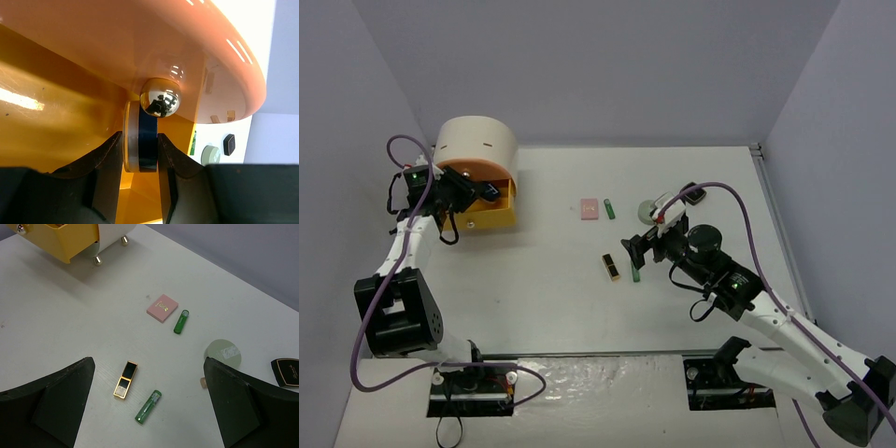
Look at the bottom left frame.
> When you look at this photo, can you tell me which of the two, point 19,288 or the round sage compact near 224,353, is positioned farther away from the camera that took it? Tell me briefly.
Probably point 19,288.
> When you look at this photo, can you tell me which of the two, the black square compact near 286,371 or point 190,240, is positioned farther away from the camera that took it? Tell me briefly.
Probably point 190,240.
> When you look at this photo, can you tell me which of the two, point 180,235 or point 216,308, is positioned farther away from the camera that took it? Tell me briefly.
Probably point 180,235.
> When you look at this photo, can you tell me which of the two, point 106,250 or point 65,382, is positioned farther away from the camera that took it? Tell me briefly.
Probably point 106,250.
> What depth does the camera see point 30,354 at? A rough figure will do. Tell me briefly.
Looks like 393 mm.
